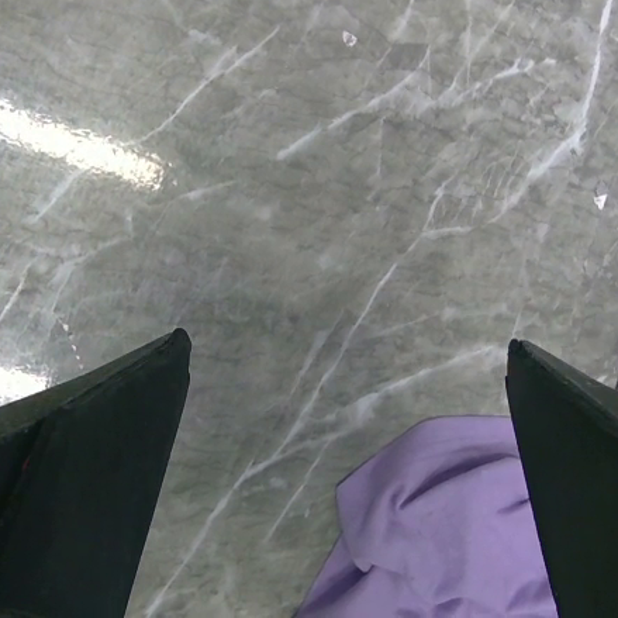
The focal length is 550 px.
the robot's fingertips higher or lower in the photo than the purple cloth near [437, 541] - Higher.
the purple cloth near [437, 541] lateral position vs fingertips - Right by 0.04 metres.
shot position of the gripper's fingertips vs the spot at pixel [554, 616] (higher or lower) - Higher.
